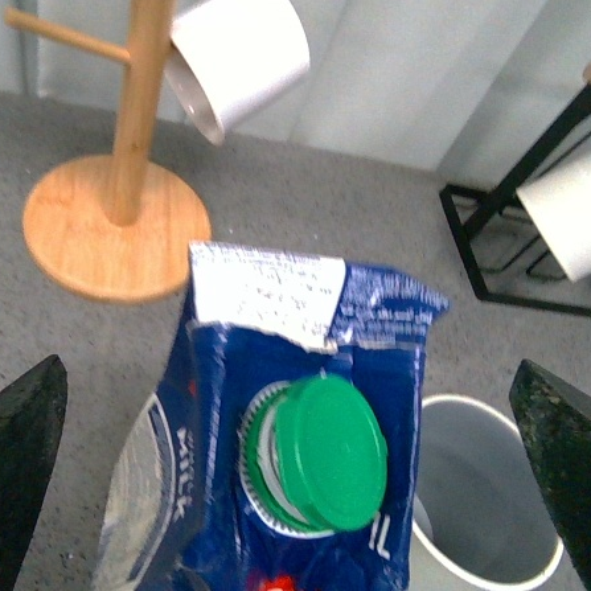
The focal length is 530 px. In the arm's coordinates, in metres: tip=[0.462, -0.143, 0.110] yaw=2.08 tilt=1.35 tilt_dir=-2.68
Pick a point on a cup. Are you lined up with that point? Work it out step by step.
Cup: pixel (241, 52)
Spot straight below the gripper: (273, 410)
Offset right in the image ≈ -0.005 m
Offset up in the image ≈ 0.224 m
Image right, in the arm's axes = (cos(yaw), sin(yaw)) = (cos(2.08), sin(2.08)) = (-0.487, 0.873)
Image up, in the arm's axes = (-sin(yaw), cos(yaw)) = (-0.873, -0.487)
Move = offset right × image right + offset up × image up = -0.005 × (-0.487, 0.873) + 0.224 × (-0.873, -0.487) = (-0.193, -0.113) m
Goal = tip + move = (0.462, -0.143) + (-0.193, -0.113) = (0.269, -0.256) m
Length of the move = √((-0.193)² + (-0.113)²) = 0.224 m
Lined up (within 0.02 m)? 0.224 ≥ 0.02, so no
